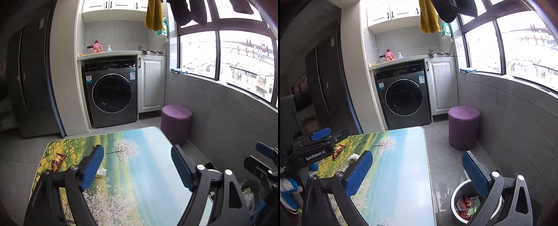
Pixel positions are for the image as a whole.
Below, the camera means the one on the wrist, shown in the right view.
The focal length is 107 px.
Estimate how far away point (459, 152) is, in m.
0.94
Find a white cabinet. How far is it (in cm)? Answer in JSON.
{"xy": [442, 85], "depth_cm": 131.8}
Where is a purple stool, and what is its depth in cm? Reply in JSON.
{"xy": [464, 127], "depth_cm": 84.0}
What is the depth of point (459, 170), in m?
0.76
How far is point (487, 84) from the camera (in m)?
0.69
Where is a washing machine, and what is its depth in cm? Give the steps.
Pixel: (404, 97)
Opposite edges: (381, 100), (427, 93)
Size in pixels = √((427 - 381)² + (100 - 93)²) = 47 px
Actual size ≈ 59.7 cm
Depth = focal length · actual size / size in pixels = 107 · 59.7 / 47 = 135.9 cm
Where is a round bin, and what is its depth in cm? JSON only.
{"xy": [455, 196], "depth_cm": 37.8}
